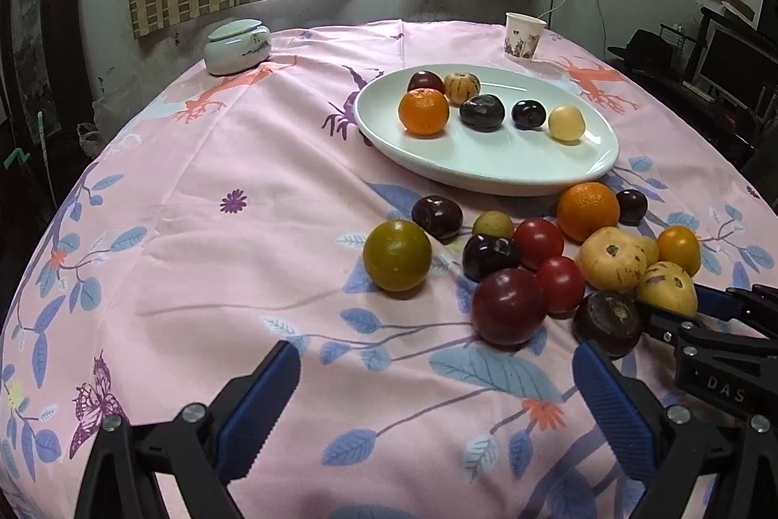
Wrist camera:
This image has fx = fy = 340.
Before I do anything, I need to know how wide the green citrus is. ~3.8 centimeters
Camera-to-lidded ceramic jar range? ~44.1 centimeters
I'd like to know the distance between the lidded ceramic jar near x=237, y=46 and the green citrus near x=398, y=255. ~55.3 centimeters
